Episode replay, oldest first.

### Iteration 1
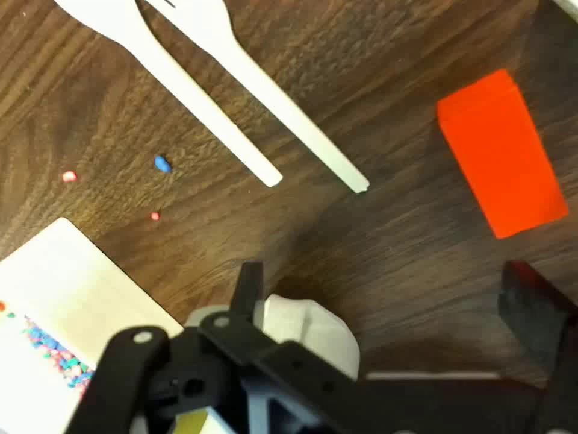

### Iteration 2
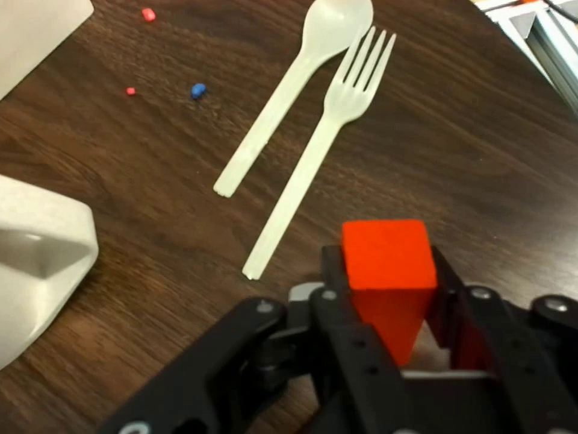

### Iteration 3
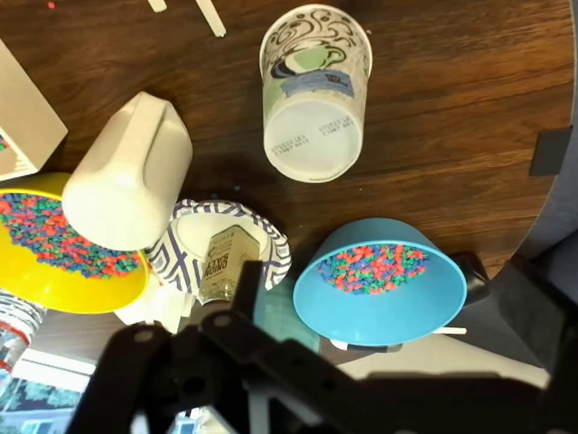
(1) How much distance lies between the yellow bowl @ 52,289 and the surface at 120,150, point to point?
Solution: Approximately 25.8 cm.
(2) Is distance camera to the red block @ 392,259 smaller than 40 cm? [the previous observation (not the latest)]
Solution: Yep.
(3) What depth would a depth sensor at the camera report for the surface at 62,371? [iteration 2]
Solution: Approximately 19.5 cm.
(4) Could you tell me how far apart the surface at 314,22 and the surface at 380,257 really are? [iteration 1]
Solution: Approximately 12.5 cm.
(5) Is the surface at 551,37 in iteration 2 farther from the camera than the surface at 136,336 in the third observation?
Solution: Yep.
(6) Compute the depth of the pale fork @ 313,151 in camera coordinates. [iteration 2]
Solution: Approximately 23.0 cm.
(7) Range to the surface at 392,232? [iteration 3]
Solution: Approximately 40.6 cm.
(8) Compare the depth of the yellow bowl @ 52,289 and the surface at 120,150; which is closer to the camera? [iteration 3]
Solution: The surface at 120,150.
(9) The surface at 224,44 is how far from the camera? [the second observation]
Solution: Approximately 26.0 cm.
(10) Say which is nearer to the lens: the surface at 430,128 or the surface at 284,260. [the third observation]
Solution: The surface at 430,128.
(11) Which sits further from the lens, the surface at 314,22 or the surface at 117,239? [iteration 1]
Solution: The surface at 117,239.
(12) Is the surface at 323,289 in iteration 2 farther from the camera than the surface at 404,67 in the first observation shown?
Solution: Nope.
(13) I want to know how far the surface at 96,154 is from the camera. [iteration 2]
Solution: Approximately 23.5 cm.
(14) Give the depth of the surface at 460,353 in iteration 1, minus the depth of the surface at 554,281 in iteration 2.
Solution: 6.4 cm.
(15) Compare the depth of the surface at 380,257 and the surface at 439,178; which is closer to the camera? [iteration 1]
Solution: The surface at 439,178.
